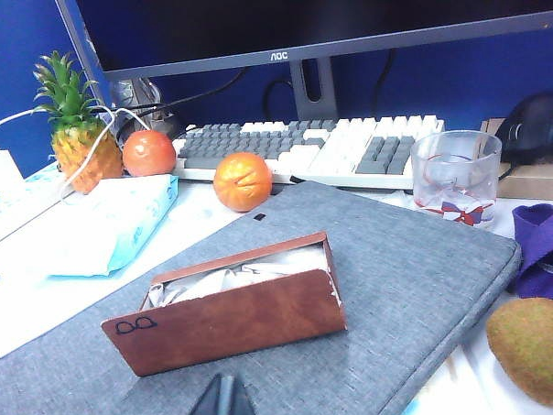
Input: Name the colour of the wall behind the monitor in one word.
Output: Blue
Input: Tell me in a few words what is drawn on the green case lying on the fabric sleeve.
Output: The case is brown; glasses are drawn on it.
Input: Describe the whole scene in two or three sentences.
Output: A cluttered desk stands against a wall, with a monitor and a keyboard at the back. A brown open case with a glasses drawing on it rests on a grey fabric sleeve in the foreground. Around them are a pineapple, round fruit, a clear glass, a pale blue packet and some cables.
Input: Is the orange seen at x=243, y=180 beyond where the jaws end up after a 90 cm advance along their pointing direction? Write 1 for yes and 0 for no.
Output: 0
Input: What is the separation between the fingertips and the spot seen at x=228, y=322?
Output: Around 19.0 cm to the spot seen at x=228, y=322.
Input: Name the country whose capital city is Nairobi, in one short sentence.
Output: Nairobi is the capital of Kenya.
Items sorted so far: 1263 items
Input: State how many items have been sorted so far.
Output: So far, 1263 items have been sorted.
